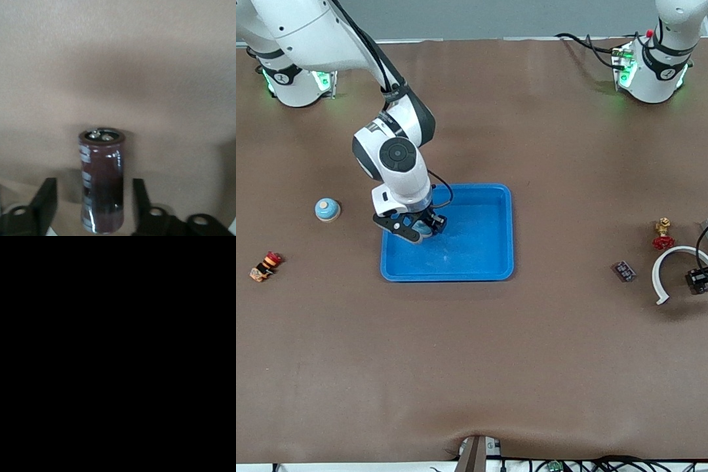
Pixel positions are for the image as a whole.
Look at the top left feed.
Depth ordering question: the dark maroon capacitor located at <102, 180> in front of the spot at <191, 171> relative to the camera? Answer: Yes.
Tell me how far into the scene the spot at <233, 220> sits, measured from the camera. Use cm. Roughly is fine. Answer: Around 18 cm.
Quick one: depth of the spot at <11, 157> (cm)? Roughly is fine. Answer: Around 17 cm.
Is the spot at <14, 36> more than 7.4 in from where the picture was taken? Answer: No.
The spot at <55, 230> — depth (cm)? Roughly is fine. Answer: Around 19 cm.
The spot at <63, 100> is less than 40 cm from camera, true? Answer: Yes.
